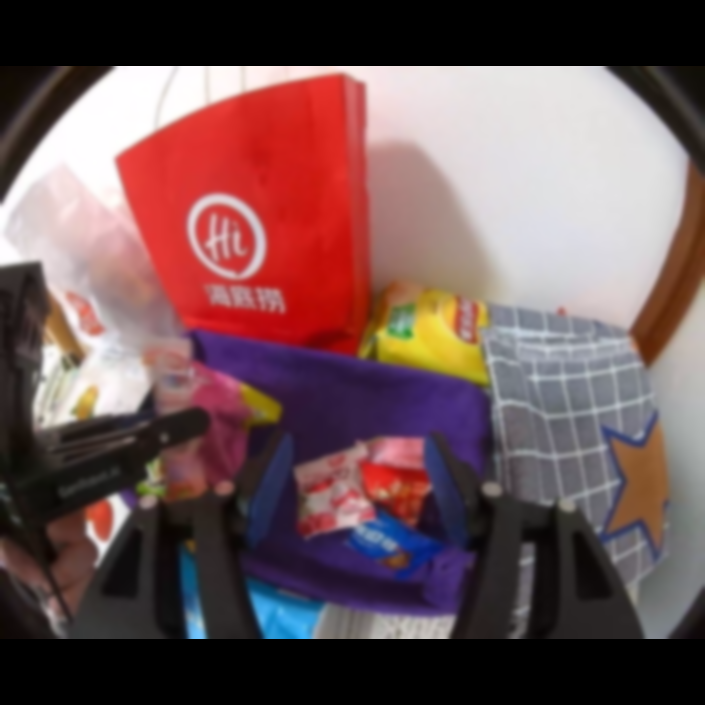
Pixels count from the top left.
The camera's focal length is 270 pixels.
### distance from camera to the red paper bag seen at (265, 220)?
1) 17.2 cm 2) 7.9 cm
1

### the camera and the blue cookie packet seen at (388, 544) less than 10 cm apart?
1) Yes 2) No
2

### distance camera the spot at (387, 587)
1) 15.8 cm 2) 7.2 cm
1

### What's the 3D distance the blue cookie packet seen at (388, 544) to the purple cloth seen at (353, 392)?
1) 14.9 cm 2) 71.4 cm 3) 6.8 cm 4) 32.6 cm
1

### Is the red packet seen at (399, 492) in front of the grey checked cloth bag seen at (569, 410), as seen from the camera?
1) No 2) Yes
2

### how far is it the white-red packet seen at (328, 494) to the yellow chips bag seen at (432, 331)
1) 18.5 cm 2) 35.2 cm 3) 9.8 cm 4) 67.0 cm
1

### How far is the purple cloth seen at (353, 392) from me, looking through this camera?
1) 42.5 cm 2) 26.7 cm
2

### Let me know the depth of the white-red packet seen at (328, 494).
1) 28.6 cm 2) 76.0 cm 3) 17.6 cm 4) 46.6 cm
3

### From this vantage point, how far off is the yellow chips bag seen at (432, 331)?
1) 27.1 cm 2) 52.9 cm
1

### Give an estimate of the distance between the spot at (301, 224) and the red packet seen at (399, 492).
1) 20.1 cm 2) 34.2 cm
1

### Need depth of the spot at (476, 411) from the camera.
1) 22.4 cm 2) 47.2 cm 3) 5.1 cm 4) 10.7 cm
1

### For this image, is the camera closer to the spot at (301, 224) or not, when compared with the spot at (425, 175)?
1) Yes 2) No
1

